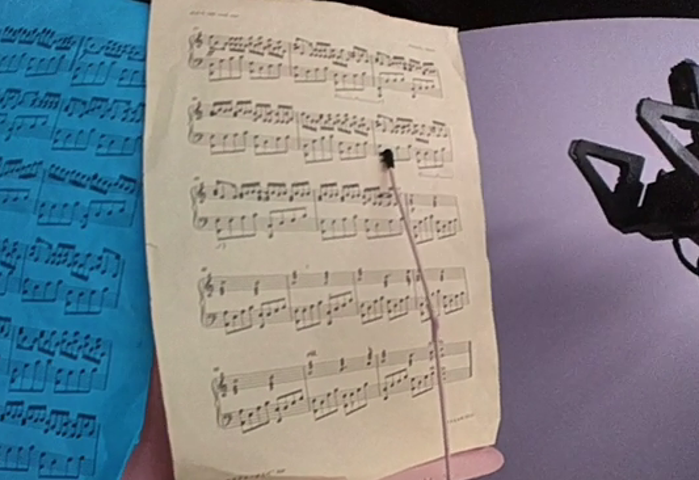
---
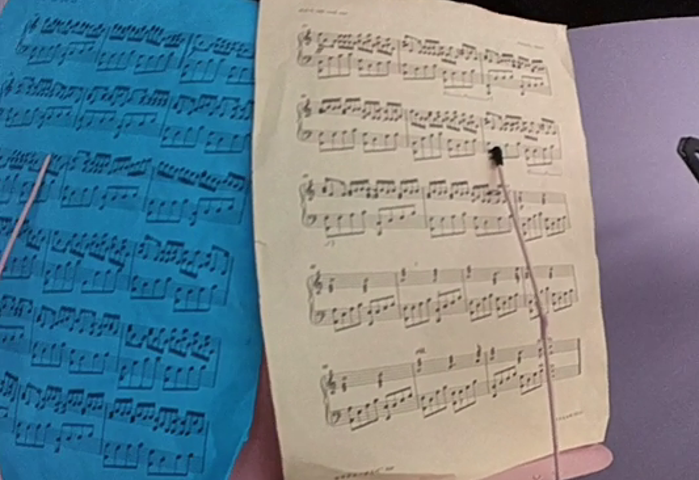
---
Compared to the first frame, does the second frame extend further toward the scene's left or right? Left.
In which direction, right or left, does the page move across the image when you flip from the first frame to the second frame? Right.
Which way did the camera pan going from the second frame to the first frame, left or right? Right.
